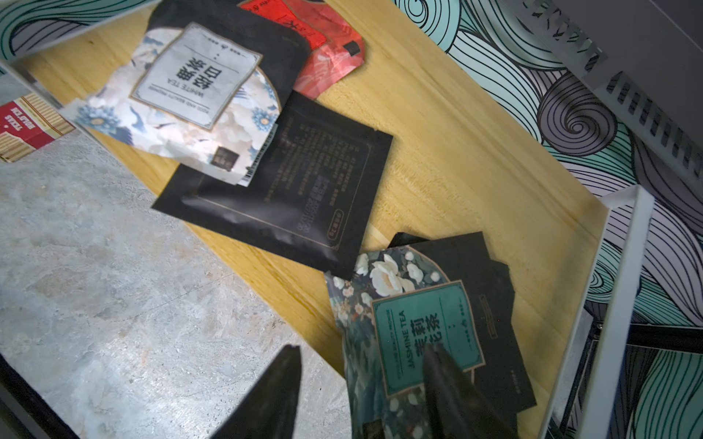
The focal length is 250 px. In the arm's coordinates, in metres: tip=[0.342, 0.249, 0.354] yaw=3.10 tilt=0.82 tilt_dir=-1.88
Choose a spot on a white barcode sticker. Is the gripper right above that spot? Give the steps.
White barcode sticker: at (245, 180)
Spot straight below the gripper: (349, 350)
Gap right in the image: about -0.052 m
Gap up in the image: about 0.069 m
Image right, in the arm's axes = (cos(yaw), sin(yaw)) = (cos(3.10), sin(3.10)) = (-0.999, 0.042)
Image up, in the arm's axes = (-sin(yaw), cos(yaw)) = (-0.042, -0.999)
Move = gap right * image right + gap up * image up = -0.052 * (-0.999, 0.042) + 0.069 * (-0.042, -0.999) = (0.049, -0.071) m
Goal = tip + move = (0.342, 0.249) + (0.049, -0.071) = (0.391, 0.178) m
Length of the move = sqrt(0.049^2 + (-0.071)^2) = 0.086 m
Lined up (within 0.02 m)? 0.086 >= 0.02, so no
